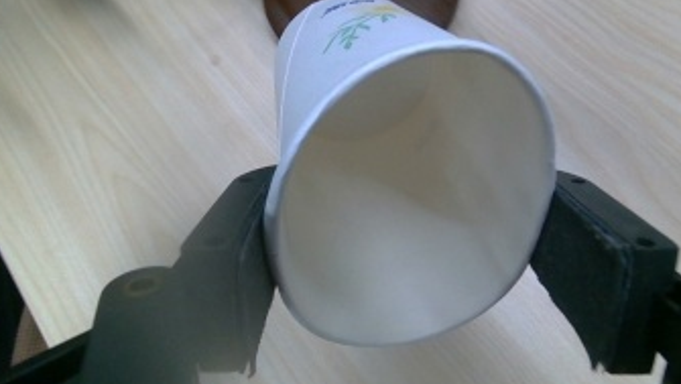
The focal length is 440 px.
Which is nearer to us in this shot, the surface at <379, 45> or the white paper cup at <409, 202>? The surface at <379, 45> is in front.
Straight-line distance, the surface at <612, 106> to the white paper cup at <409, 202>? I get 132 mm.
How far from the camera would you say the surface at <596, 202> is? Around 81 mm.
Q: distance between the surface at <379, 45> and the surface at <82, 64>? The distance is about 254 mm.
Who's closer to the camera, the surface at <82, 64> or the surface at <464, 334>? The surface at <464, 334>, I think.
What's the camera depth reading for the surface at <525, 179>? 90 mm from the camera.
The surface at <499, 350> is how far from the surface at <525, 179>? I get 116 mm.
